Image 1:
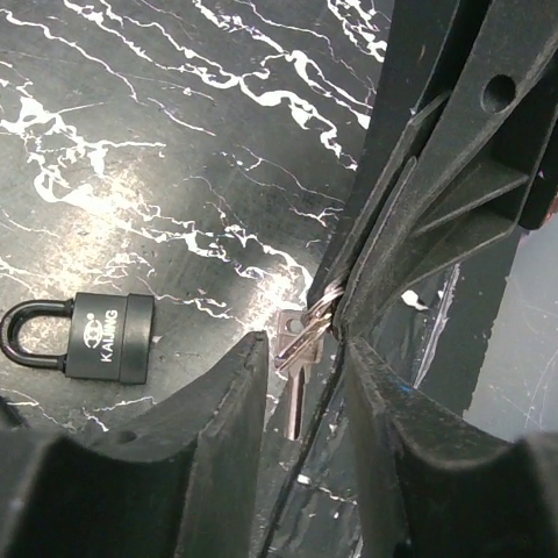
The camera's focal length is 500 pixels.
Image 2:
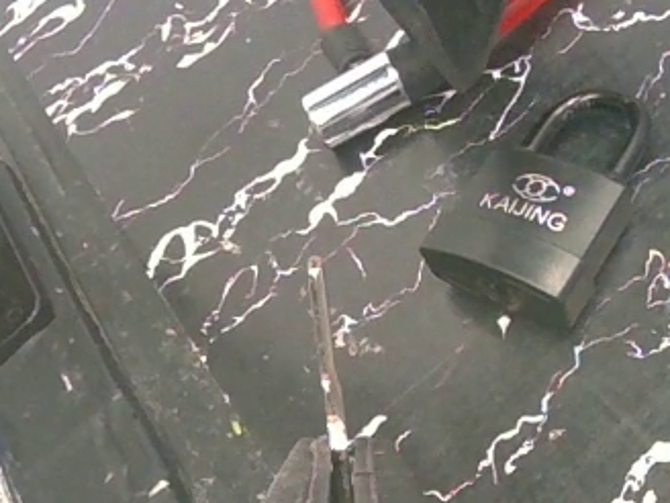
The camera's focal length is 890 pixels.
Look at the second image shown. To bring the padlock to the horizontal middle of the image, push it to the left.
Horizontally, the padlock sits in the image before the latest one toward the left.
